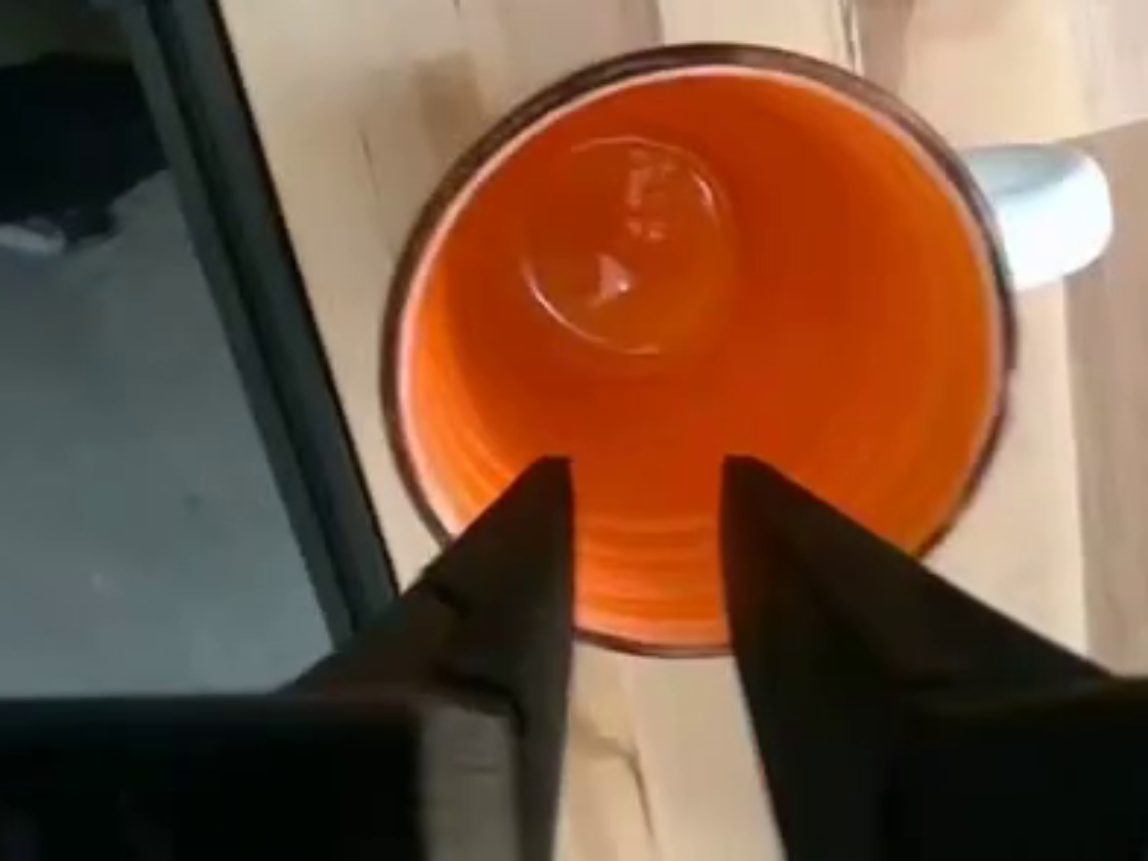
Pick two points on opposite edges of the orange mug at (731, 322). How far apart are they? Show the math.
True size ~ 8.5 cm
Endpoints: (406, 483), (984, 198)
Size in pixels = sqrt((984 - 406)**2 + (483 - 198)**2) = 644 px
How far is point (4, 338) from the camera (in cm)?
102.1
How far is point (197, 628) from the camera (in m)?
1.124
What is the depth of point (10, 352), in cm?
102.5
